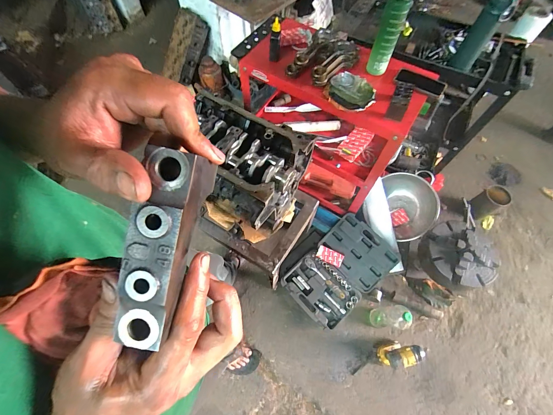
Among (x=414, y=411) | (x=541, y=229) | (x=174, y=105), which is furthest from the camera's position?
(x=541, y=229)

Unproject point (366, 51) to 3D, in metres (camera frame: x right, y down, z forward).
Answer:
(0.343, -0.591, 1.035)

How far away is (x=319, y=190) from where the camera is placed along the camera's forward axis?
1.492 meters

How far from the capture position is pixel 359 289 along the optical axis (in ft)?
4.261

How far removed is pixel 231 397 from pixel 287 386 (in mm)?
242

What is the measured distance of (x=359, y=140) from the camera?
4.106 feet

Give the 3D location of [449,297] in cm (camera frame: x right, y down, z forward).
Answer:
(83.0, 43.5, 127.7)

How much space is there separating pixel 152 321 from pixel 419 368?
143.6 cm

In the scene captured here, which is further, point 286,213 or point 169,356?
point 286,213

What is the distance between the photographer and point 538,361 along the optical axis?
1.202 m

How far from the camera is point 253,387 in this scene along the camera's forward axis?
1.137m

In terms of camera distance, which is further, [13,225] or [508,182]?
[508,182]

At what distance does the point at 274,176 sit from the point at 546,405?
1540 millimetres

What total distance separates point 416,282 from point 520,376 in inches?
21.93

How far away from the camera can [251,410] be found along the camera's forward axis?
1.106 m

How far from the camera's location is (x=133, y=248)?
0.140m

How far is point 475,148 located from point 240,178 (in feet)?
5.591

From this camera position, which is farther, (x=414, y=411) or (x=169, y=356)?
(x=414, y=411)

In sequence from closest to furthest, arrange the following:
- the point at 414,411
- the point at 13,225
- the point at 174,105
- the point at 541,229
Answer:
the point at 174,105 → the point at 13,225 → the point at 414,411 → the point at 541,229

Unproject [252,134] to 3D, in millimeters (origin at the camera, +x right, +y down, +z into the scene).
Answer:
(-96, -288, 1062)

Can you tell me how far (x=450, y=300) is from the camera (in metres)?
1.273

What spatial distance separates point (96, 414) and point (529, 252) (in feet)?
6.321

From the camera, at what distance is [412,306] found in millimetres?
1286
